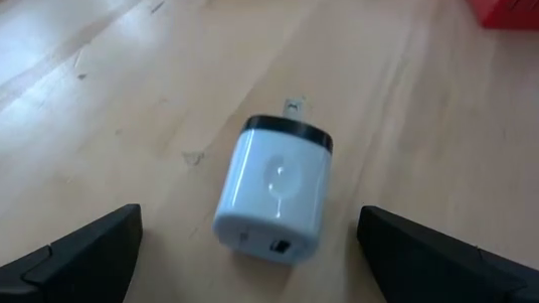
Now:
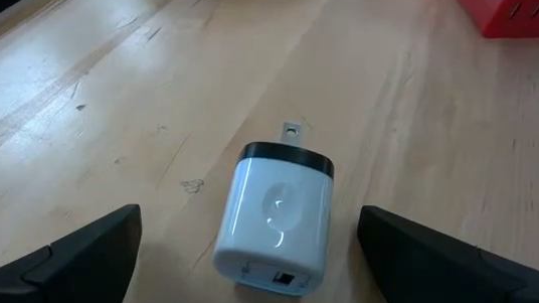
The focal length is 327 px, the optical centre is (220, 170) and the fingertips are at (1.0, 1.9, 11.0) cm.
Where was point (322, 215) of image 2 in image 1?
[320, 185]
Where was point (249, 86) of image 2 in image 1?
[251, 64]
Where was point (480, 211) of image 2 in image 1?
[465, 200]
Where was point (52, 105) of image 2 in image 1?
[53, 73]
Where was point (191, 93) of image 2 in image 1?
[193, 68]
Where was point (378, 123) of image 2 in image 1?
[374, 108]
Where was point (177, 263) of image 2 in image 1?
[176, 230]
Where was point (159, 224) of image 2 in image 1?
[159, 194]
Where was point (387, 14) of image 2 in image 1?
out of view
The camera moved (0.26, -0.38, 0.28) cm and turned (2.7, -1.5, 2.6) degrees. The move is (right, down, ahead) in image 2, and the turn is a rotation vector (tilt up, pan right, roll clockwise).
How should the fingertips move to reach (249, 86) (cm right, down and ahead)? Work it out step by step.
Same point in image 1: (251, 64)
Lens distortion: small
With the camera's turn undone = (251, 64) rotated by (-2.7, 1.5, -2.6) degrees = (255, 79)
Disparity in y = 79 - 86 = -7 px, too small to triangulate
Estimated depth ≈ 13.8 cm
Right of the camera = (x - centre x) × depth / focal length = (249 - 220) × 13.8 / 327 = 1.2 cm
Down from the camera = (y - centre y) × depth / focal length = (86 - 170) × 13.8 / 327 = -3.5 cm
Offset = (right, down, depth) - fingertips = (1.2, -3.5, 13.8) - (1.0, 1.9, 11.0) = (0.2, -5.4, 2.8) cm
If I closed now, would that point be between the fingertips? no
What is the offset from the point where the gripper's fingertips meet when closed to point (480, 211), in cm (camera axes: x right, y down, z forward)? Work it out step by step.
Same point in image 1: (465, 200)
Lens distortion: small
With the camera's turn undone = (465, 200) rotated by (-2.7, 1.5, -2.6) degrees = (481, 205)
Disparity in y = 205 - 211 = -6 px, too small to triangulate
Estimated depth ≈ 10.2 cm
Right of the camera = (x - centre x) × depth / focal length = (480 - 220) × 10.2 / 327 = 8.1 cm
Down from the camera = (y - centre y) × depth / focal length = (211 - 170) × 10.2 / 327 = 1.3 cm
Offset = (right, down, depth) - fingertips = (8.1, 1.3, 10.2) - (1.0, 1.9, 11.0) = (7.1, -0.6, -0.8) cm
If I closed now, would that point be between the fingertips? no
